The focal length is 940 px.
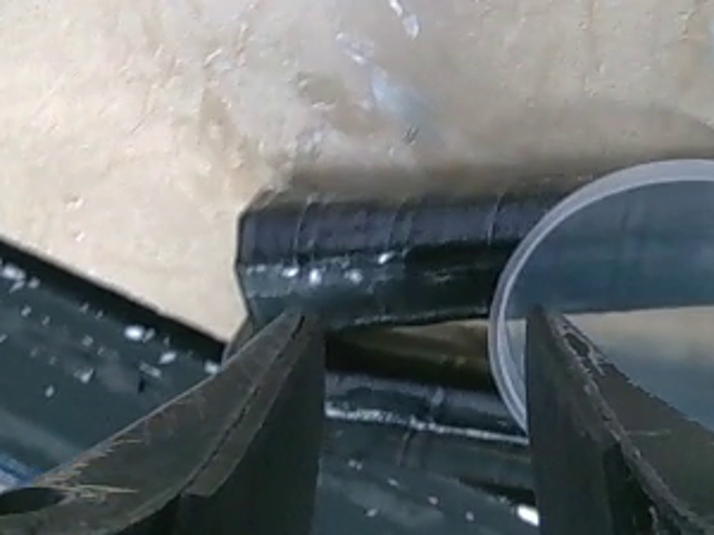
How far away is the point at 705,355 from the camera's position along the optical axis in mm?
189

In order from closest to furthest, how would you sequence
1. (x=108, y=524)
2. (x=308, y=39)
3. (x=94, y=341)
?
(x=108, y=524) < (x=308, y=39) < (x=94, y=341)

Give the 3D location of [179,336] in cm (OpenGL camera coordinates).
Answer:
(-4.1, -1.6, -22.2)

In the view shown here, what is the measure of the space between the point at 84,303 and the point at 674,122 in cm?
13.8

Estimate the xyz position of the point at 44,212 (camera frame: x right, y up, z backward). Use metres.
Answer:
(-0.070, 0.013, -0.216)

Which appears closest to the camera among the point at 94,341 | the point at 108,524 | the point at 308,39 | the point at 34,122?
the point at 108,524

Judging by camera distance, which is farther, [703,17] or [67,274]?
[67,274]

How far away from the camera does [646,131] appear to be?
170 mm

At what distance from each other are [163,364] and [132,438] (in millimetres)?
132

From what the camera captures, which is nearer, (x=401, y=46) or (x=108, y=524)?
(x=108, y=524)

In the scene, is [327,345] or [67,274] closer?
[327,345]

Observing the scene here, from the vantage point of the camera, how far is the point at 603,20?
0.531ft

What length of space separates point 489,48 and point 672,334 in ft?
0.230

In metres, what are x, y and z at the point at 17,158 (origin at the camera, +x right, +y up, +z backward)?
(-0.074, 0.024, -0.211)

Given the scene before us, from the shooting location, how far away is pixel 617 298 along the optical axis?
0.534 feet

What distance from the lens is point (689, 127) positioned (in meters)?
0.167

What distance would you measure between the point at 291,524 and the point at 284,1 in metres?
0.102

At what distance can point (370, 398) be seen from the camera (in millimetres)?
192

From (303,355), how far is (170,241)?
0.095 m

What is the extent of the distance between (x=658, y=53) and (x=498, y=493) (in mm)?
109

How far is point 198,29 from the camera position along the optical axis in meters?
0.184

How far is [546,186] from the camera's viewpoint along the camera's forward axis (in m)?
0.169

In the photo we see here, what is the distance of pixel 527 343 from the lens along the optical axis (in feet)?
0.453
